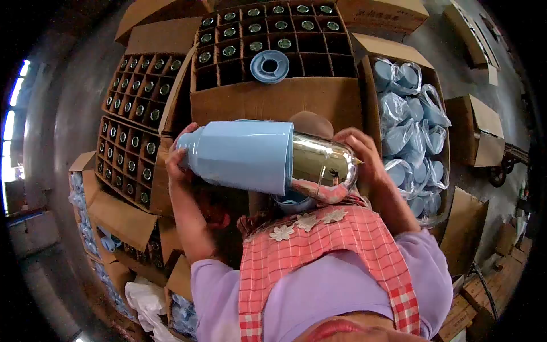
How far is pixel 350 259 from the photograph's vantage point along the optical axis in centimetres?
20.0

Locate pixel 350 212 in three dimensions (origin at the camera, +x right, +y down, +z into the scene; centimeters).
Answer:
(13.3, 6.7, 27.0)

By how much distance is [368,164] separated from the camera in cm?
27.5

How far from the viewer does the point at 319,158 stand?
0.26 metres

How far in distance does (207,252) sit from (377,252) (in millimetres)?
331

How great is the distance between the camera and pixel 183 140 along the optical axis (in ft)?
1.06

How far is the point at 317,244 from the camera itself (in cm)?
24.3

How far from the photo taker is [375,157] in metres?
0.28

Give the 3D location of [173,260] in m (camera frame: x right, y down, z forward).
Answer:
(-0.490, 0.444, 0.709)

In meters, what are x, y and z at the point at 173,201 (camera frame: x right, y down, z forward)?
(-0.217, 0.066, 0.350)

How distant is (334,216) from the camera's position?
273 mm

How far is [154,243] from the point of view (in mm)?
683

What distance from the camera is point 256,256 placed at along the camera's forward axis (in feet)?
0.84

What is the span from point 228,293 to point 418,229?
37.8cm
